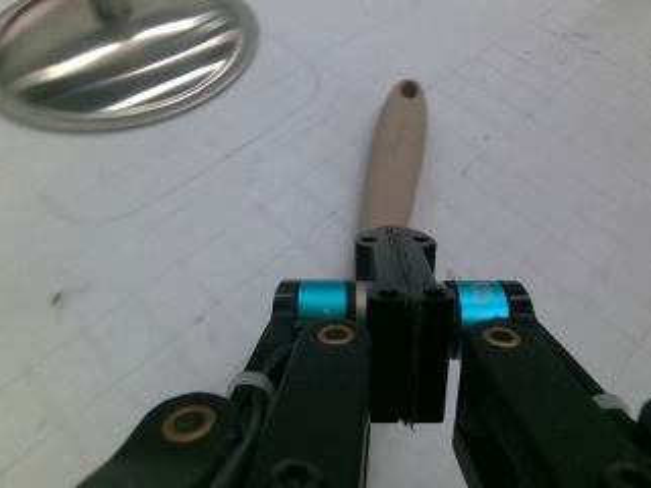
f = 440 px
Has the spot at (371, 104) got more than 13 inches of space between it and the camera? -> nope
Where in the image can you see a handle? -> (391, 169)
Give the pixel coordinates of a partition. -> I'd need a view that shows the partition, and this one doesn't.
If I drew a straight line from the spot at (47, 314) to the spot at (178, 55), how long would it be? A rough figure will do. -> My estimate is 6 inches.
